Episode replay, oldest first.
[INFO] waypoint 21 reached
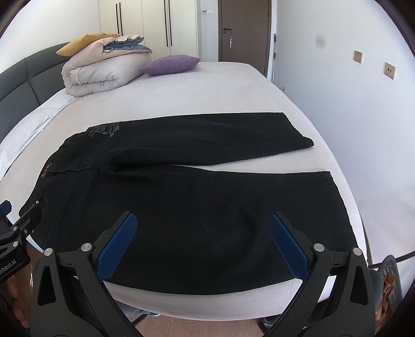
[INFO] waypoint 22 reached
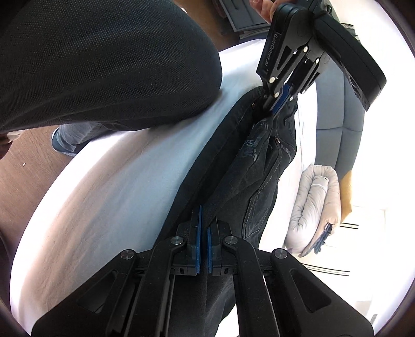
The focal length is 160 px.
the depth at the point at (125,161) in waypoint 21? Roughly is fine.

~0.35 meters

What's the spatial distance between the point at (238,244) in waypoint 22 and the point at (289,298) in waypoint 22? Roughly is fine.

~0.04 meters

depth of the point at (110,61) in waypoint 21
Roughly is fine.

~0.91 meters

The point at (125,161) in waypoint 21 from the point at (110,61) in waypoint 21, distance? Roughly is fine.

~1.19 meters

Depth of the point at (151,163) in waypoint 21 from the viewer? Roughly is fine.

~0.36 meters

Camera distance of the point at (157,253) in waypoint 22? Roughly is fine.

~0.07 meters

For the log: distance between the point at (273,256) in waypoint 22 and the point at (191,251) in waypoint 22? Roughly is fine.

~0.04 meters

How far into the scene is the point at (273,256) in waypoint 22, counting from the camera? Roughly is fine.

~0.07 meters

